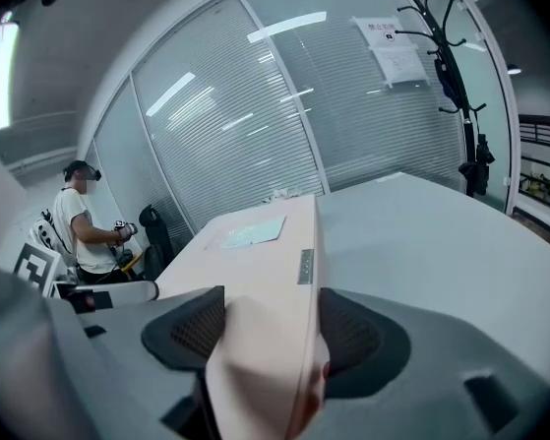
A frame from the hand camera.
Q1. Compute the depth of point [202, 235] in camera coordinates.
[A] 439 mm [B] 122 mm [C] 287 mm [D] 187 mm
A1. [D] 187 mm

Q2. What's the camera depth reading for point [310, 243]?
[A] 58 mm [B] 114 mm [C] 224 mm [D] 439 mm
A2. [B] 114 mm

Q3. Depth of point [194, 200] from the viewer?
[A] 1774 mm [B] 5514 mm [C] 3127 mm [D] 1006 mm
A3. [D] 1006 mm

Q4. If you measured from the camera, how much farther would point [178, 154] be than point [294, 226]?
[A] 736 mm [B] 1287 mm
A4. [A] 736 mm

